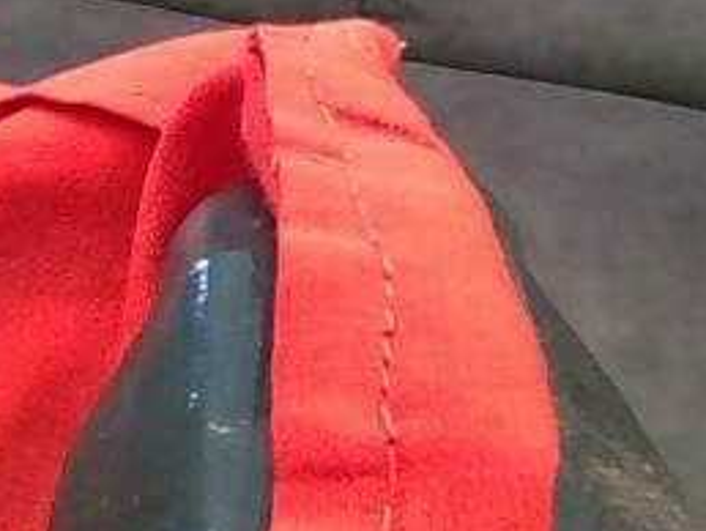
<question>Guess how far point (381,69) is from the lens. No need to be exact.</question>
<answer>93 mm</answer>
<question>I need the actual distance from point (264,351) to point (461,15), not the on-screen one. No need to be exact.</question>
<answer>879 mm</answer>
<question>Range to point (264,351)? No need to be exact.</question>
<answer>66 mm</answer>
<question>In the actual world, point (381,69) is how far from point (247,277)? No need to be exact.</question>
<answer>30 mm</answer>
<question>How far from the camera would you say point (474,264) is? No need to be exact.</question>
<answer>71 mm</answer>
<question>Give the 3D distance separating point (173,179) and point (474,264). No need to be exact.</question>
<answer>33 mm</answer>
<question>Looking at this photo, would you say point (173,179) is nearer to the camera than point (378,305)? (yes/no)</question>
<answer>no</answer>
